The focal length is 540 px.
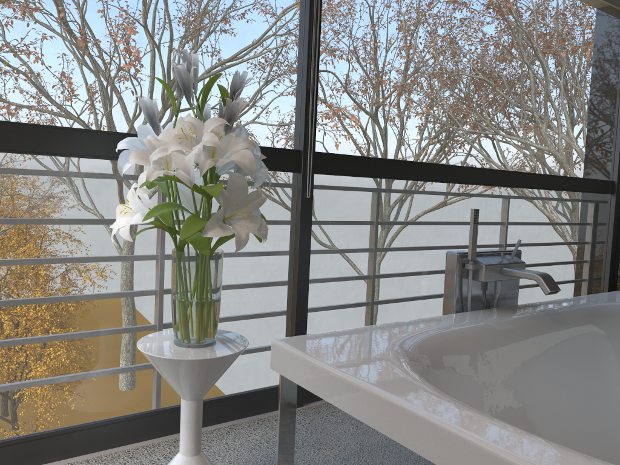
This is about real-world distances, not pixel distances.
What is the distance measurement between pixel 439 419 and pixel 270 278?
7.93 feet

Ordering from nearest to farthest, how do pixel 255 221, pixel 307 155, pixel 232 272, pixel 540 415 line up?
pixel 255 221 → pixel 540 415 → pixel 307 155 → pixel 232 272

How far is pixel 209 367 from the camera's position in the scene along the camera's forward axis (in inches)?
55.3

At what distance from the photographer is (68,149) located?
1.69 m

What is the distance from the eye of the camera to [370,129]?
3812 millimetres

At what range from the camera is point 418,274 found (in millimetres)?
5223

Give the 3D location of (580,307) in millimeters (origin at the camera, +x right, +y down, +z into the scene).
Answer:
(1089, 323, 2163)

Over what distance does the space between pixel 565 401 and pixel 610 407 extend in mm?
268

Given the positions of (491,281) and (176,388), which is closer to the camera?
(176,388)

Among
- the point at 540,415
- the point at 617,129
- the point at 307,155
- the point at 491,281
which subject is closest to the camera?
the point at 540,415

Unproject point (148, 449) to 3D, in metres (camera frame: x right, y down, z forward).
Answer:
(-0.56, 0.77, 1.86)

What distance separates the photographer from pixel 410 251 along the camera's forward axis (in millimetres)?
3780

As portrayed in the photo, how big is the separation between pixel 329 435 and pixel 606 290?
2.64m

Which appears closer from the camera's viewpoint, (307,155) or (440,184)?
(307,155)

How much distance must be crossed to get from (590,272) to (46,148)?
22.6ft

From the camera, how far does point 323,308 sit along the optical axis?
497 cm

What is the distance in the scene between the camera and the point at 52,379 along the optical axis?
4.92 metres

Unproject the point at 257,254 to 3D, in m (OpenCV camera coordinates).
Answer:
(-0.50, 0.26, 5.12)

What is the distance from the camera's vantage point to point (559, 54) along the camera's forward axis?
13.7 meters

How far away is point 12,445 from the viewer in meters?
1.67

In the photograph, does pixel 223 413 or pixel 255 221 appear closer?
pixel 255 221

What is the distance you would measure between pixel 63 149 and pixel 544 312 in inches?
70.2

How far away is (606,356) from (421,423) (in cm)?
145
